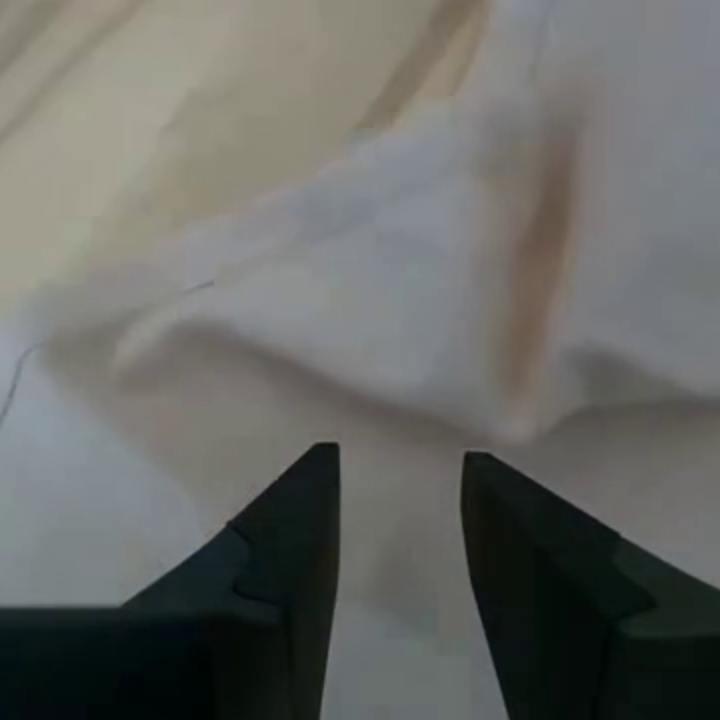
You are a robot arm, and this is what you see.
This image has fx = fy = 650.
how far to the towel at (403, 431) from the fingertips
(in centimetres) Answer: 2.4 centimetres
